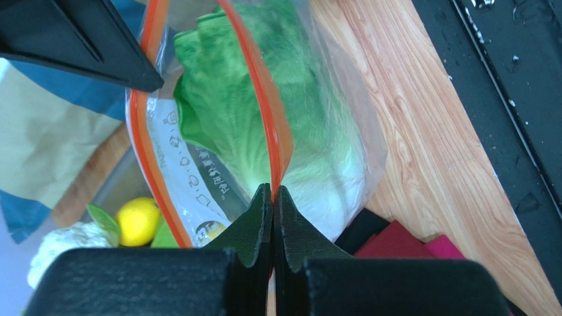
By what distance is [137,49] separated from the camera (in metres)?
0.18

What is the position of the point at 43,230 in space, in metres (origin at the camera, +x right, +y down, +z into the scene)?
(-0.453, 0.138, 0.580)

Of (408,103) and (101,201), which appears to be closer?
(408,103)

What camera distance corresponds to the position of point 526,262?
1.095ft

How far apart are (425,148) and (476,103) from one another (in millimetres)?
70

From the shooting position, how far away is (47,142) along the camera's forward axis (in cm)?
42.6

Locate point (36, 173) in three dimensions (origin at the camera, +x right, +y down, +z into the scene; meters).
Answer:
(-0.362, 0.023, 0.448)

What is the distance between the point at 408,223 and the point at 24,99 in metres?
0.49

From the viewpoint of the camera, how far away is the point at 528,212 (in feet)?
1.08

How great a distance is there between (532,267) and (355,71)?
0.28m

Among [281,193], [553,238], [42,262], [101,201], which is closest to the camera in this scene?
[281,193]

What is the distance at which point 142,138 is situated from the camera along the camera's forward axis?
206 mm

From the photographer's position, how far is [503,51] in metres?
0.32

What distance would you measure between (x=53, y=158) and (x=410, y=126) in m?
0.49

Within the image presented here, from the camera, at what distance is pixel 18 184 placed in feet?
1.47

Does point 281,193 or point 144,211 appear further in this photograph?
point 144,211

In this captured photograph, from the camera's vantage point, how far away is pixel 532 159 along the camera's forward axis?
1.061 feet
